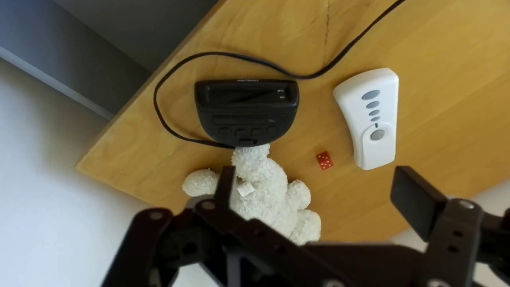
Input: whats closer to the camera the clock or the table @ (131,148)
Output: clock
Input: Is the clock's width under 5 inches?
Output: yes
Input: Checking: how far is the table from the clock @ (246,105)? I need it in inches. Just the number.
Output: 6.1
